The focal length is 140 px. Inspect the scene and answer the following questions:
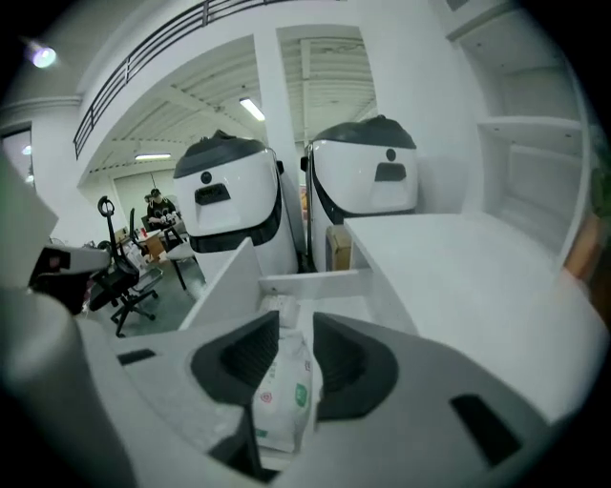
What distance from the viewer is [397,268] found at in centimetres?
14.7

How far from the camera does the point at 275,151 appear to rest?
42.10 inches

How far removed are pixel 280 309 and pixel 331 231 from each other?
0.888 feet

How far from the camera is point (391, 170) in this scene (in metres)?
0.520

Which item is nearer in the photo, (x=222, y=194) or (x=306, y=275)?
(x=306, y=275)

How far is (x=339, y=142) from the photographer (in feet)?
1.667

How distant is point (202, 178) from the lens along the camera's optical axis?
512 mm

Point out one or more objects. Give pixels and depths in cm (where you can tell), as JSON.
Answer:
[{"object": "drawer", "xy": [224, 281], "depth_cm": 21.3}, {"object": "packet", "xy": [282, 392]}]

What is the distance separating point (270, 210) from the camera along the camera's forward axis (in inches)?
25.92

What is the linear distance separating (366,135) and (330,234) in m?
0.444

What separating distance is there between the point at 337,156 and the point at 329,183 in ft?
0.401

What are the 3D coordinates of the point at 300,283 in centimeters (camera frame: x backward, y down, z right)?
(-34.8, 9.9, 0.0)

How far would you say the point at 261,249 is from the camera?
2.218 feet

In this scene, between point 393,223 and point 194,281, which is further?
point 194,281

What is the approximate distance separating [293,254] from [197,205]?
585 millimetres

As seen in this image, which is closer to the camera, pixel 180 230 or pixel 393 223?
pixel 393 223

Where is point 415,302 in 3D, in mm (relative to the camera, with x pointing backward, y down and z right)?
(-103, 53, 103)

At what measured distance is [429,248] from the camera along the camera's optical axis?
16.7 cm
